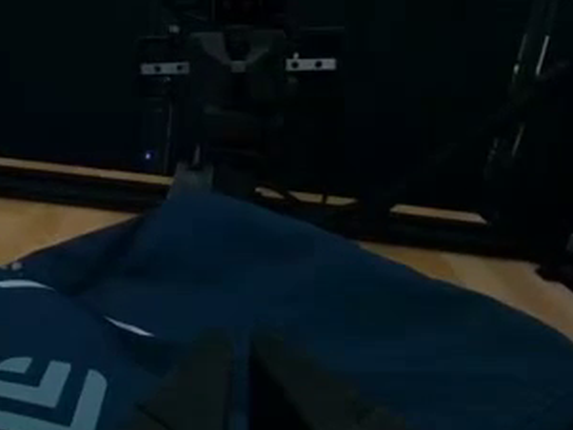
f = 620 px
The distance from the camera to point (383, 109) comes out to 121.9 centimeters.
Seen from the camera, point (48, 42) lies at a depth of 113.8 centimeters.
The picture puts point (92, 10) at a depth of 112.3 centimeters.
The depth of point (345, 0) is 118.0 centimeters.
